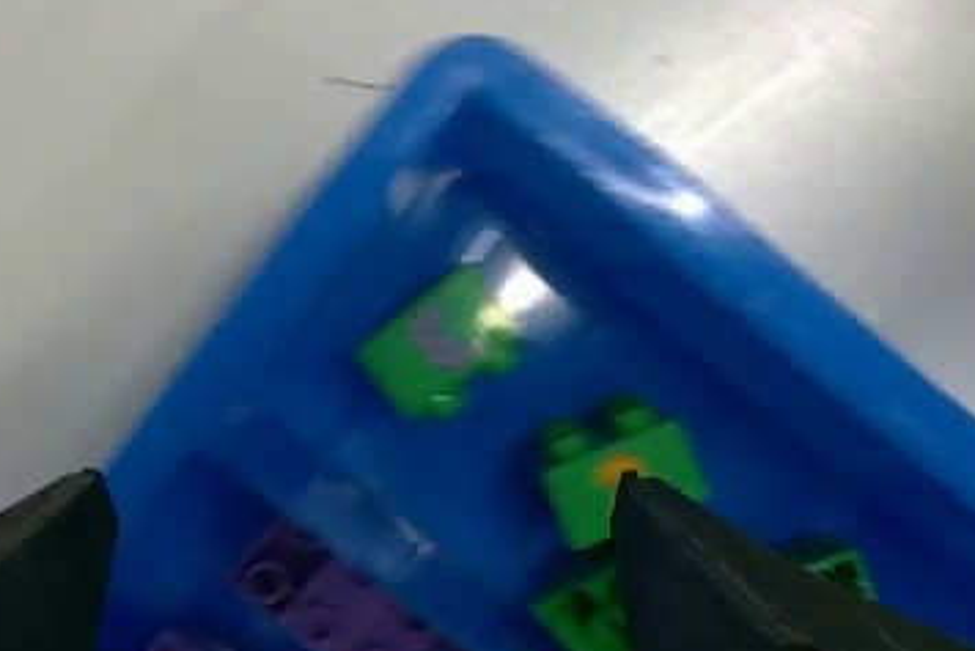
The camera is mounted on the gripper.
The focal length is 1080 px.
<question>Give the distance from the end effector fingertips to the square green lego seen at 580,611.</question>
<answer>11.0 cm.</answer>
